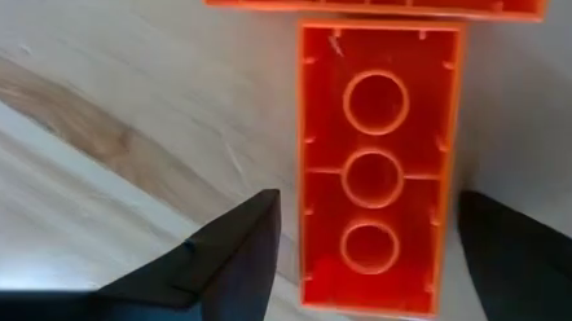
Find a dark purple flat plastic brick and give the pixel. I can't tell, because I don't see any dark purple flat plastic brick.
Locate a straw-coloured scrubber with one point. I can't tell, because I don't see any straw-coloured scrubber.
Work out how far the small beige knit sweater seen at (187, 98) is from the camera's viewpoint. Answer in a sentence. I can't find the small beige knit sweater in this picture.
the depth at the orange brick seen at (378, 166)? Answer in a sentence. Measured from the camera, the orange brick seen at (378, 166) is 93 millimeters away.
